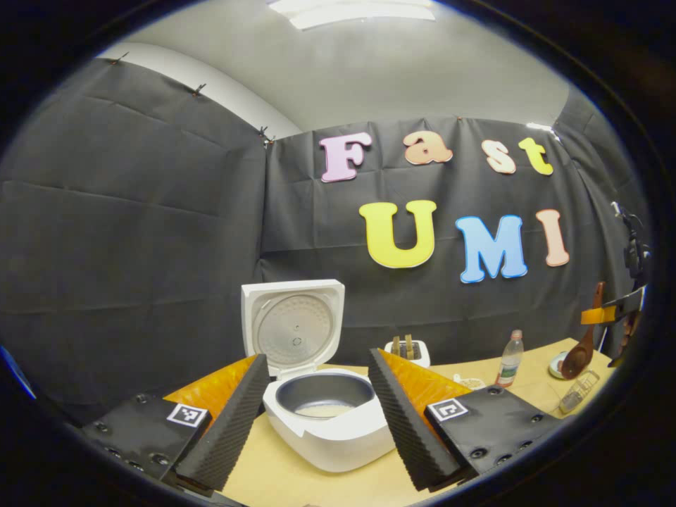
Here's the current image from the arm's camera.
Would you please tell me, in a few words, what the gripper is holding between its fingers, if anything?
Nothing, it looks empty.
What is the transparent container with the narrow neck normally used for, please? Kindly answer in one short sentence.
It is normally used for holding a drink.
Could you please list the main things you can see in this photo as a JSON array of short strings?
["open white rice cooker", "small white toaster-like appliance", "plastic bottle", "brown wooden utensil", "light wooden table", "colourful letters", "black cloth backdrop", "two gripper fingers", "ceiling light"]
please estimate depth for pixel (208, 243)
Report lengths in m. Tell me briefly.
Somewhere near 0.887 meters.
